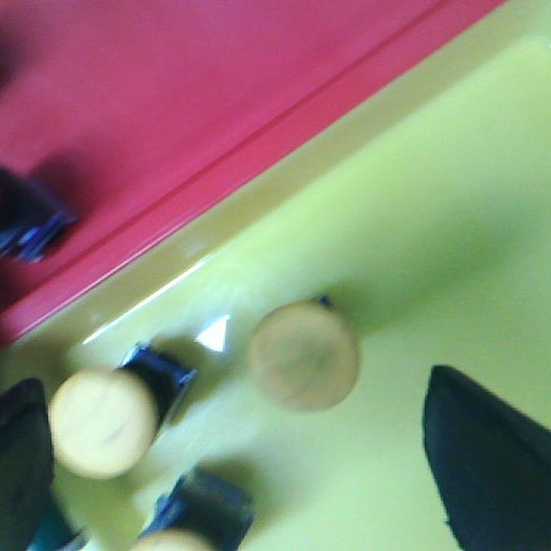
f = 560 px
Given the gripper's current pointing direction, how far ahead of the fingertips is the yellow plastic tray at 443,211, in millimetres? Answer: about 157 mm
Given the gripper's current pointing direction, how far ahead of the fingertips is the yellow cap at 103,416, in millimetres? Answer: about 70 mm
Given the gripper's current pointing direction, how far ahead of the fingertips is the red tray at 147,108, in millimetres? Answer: about 192 mm
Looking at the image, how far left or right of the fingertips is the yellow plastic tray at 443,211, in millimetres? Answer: 94 mm to the right
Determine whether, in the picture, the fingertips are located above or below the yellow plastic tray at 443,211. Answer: below
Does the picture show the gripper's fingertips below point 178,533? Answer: no
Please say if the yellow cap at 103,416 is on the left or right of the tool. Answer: left
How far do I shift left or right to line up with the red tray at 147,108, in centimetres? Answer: 4.6 cm to the left
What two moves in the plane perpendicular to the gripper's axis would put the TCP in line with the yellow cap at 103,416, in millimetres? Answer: 48 mm to the left / 50 mm down
